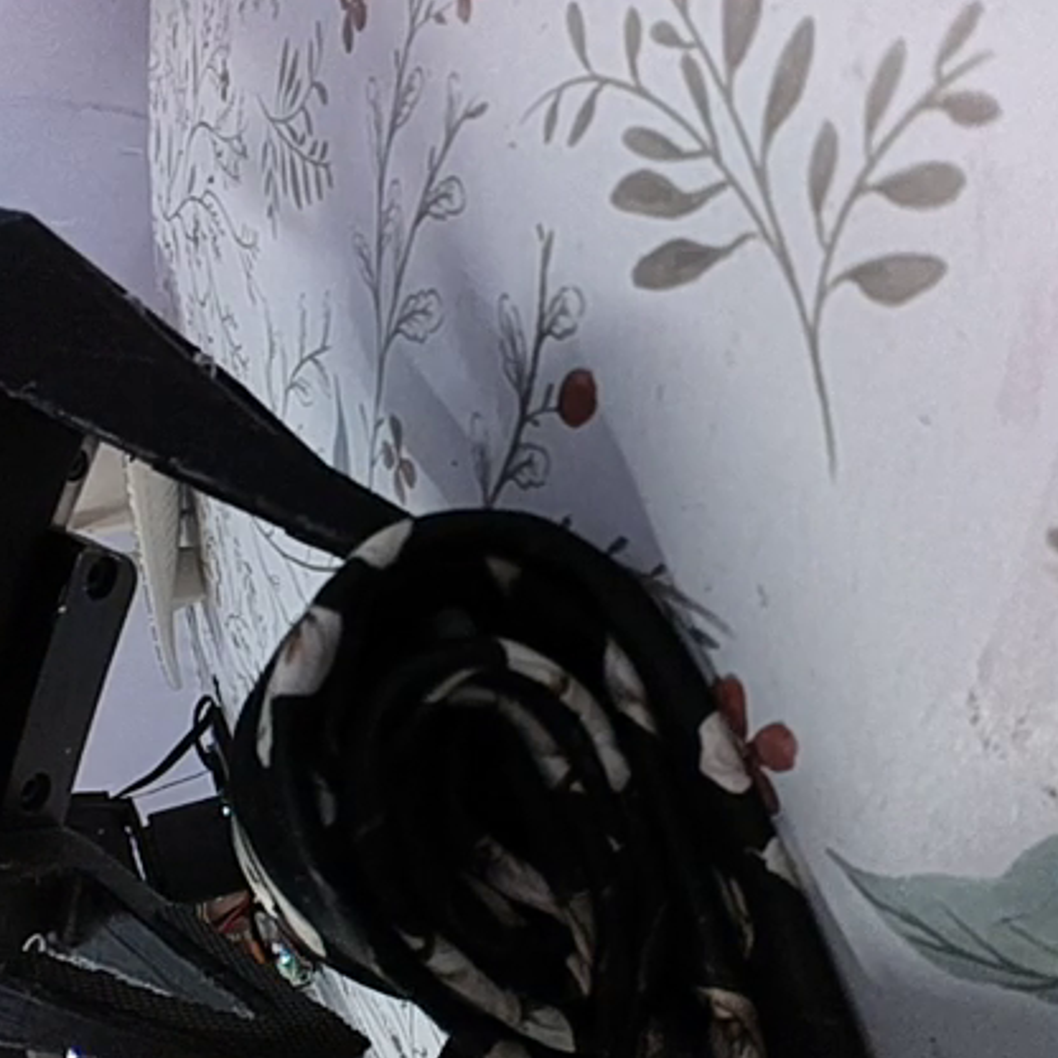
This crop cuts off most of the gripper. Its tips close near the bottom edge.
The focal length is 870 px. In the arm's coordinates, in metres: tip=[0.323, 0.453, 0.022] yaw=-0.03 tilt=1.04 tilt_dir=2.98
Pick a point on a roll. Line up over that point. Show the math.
Roll: pixel (484, 807)
Going straight down, the gripper lands at: (655, 977)
Offset right in the image ≈ -0.003 m
Offset up in the image ≈ 0.031 m
Image right, in the arm's axes = (cos(yaw), sin(yaw)) = (cos(-0.03), sin(-0.03)) = (1.000, -0.030)
Image up, in the arm's axes = (-sin(yaw), cos(yaw)) = (0.030, 1.000)
Move = offset right * image right + offset up * image up = -0.003 * (1.000, -0.030) + 0.031 * (0.030, 1.000) = (-0.002, 0.031) m
New position = tip + move = (0.323, 0.453) + (-0.002, 0.031) = (0.321, 0.484) m
Length of the move = sqrt((-0.002)^2 + 0.031^2) = 0.031 m
Lined up to begin with (within 0.02 m)? 0.031 >= 0.02, so no
